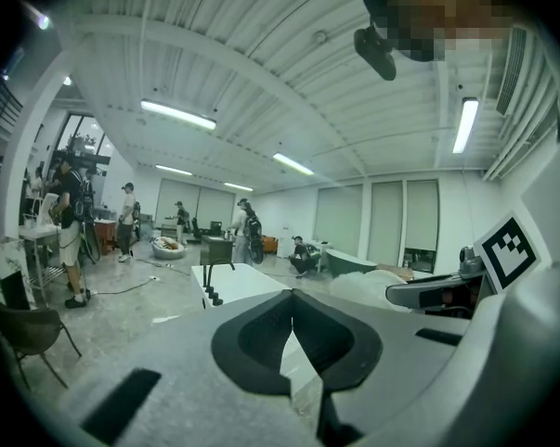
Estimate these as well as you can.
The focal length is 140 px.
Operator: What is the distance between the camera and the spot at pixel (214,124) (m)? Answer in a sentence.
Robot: The distance between the lens and the spot at pixel (214,124) is 1.774 meters.
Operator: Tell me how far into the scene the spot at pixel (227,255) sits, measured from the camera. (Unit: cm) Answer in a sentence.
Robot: Measured from the camera, the spot at pixel (227,255) is 265.6 centimeters away.
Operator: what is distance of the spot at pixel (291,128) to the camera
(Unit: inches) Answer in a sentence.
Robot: The depth of the spot at pixel (291,128) is 87.0 inches.
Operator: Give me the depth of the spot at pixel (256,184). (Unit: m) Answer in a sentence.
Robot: Measured from the camera, the spot at pixel (256,184) is 5.578 meters away.
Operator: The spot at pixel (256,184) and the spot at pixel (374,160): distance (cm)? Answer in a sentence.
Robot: Measured in 3D, the distance from the spot at pixel (256,184) to the spot at pixel (374,160) is 425.1 centimeters.
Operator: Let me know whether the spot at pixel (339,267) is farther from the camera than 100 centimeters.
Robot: Yes.
